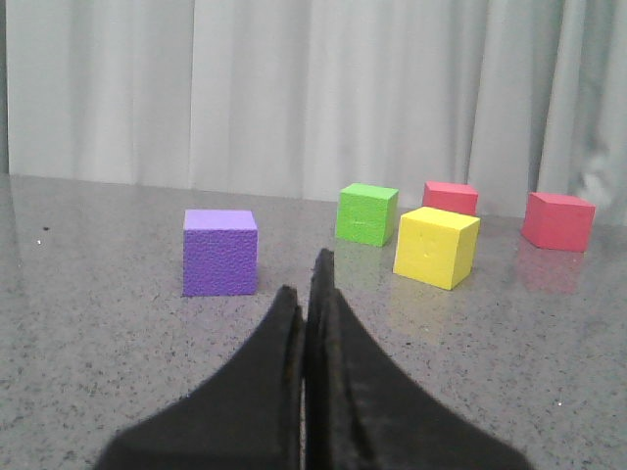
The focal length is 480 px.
<question>Range to the purple cube in inches? Roughly is fine. Just the number.</question>
<answer>16</answer>
<question>Not the length, the width: how wide is the purple cube in inches? Roughly is fine. Just the number.</question>
<answer>2</answer>
